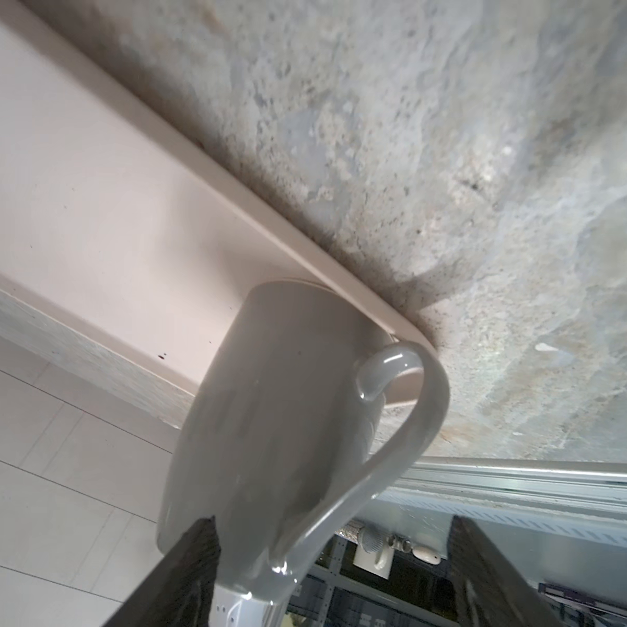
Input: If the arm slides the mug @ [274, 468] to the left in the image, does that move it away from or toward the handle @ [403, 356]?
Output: away from
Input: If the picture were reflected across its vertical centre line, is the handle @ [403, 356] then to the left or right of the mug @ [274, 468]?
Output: left
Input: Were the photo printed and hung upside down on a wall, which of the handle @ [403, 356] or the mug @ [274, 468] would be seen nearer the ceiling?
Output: the mug
